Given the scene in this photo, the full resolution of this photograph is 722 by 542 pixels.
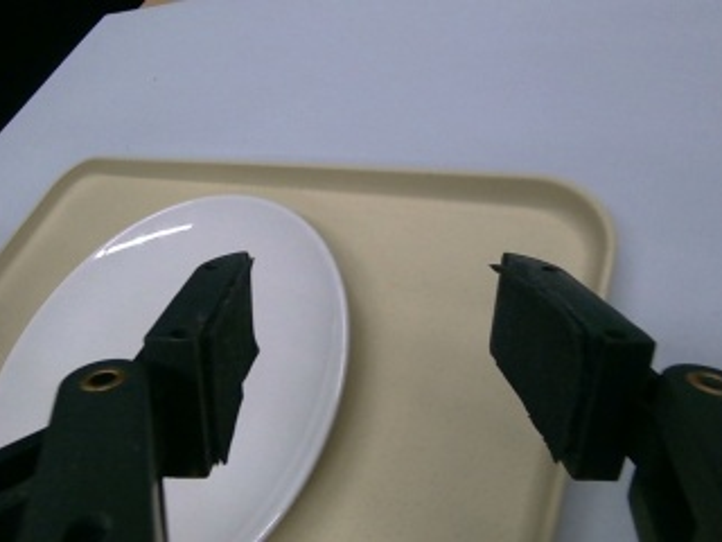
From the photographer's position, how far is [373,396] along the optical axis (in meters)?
0.19

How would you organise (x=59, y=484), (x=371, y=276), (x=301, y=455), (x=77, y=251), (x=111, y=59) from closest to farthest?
(x=59, y=484) < (x=301, y=455) < (x=371, y=276) < (x=77, y=251) < (x=111, y=59)

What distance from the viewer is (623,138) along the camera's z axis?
8.72 inches

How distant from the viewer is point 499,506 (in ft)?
0.52

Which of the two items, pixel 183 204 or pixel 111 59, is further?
pixel 111 59

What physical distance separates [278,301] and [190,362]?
16.5cm

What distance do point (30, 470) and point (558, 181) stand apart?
0.637 feet

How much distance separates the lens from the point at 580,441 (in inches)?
2.98

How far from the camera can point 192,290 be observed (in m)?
0.09

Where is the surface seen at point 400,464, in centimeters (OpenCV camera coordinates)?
(1.4, 6.9, 17.6)

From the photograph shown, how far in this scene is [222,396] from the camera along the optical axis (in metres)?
0.08

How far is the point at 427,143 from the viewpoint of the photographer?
262 mm

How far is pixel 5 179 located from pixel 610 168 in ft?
1.59

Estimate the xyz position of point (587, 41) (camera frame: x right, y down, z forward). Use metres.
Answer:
(0.118, -0.119, 0.261)

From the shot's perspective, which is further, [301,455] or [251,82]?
[251,82]

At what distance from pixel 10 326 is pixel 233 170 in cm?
17.8

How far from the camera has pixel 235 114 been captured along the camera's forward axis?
0.34 meters

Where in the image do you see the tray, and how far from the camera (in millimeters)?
(418, 339), 199 millimeters

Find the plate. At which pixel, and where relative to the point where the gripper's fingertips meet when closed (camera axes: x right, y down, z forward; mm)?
[100,306], offset (-153, 14, 163)
